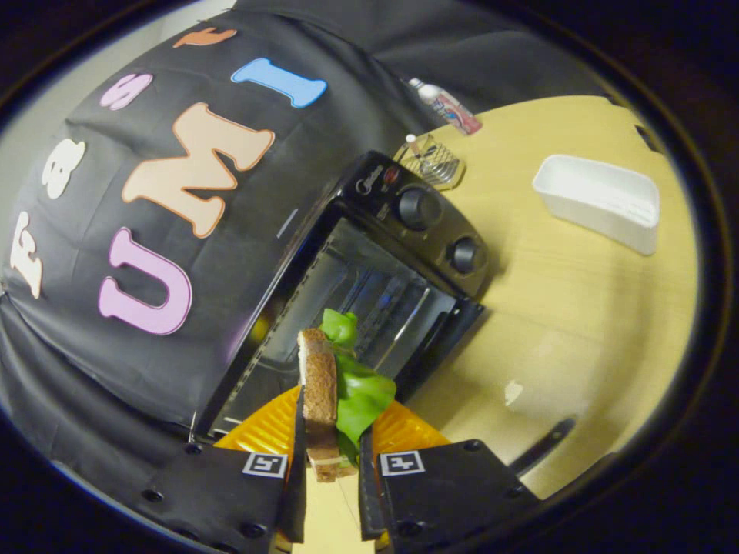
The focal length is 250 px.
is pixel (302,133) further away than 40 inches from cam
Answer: No.
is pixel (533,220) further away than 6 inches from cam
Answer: Yes.
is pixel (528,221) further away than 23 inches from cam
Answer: No.
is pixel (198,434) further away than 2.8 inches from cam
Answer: Yes.
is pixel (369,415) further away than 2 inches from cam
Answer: Yes.
